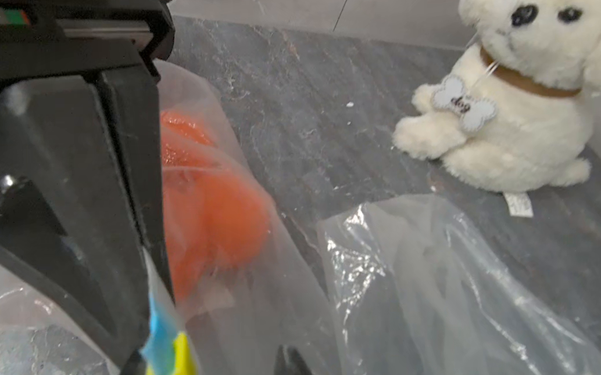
Comparing how far point x=104, y=156 and point x=310, y=110 are from the camera, the nearer is point x=104, y=156.
From the viewpoint of this photo, point x=140, y=202 is 102 mm away.
Of the pair point x=362, y=13 and point x=14, y=60, the one farther out is point x=362, y=13.
From where the picture was taken, point x=292, y=287 is about 325 mm away.
The estimated depth of point x=261, y=157 from the camera is 394 mm.
